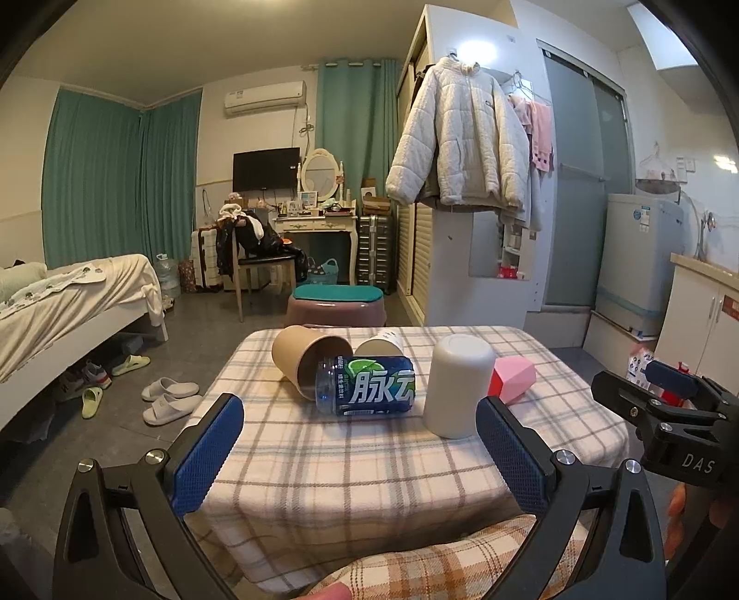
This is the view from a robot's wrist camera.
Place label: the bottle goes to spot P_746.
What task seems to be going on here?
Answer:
A hand-held gripper seems about to pick up or sort the items on the table.
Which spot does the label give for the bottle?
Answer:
Spot P_746
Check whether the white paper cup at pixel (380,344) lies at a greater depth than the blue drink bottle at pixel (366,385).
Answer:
Yes
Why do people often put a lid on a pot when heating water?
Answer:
A lid keeps the heat in, so the water boils sooner.
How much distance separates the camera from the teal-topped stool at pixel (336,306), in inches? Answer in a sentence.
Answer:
The picture puts the teal-topped stool at pixel (336,306) at a depth of 34.7 inches.
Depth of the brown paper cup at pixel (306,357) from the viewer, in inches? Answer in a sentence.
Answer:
From the viewpoint of this photo, the brown paper cup at pixel (306,357) is 13.3 inches away.
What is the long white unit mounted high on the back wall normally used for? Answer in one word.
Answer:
Cooling
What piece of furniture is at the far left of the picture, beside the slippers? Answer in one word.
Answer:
Bed
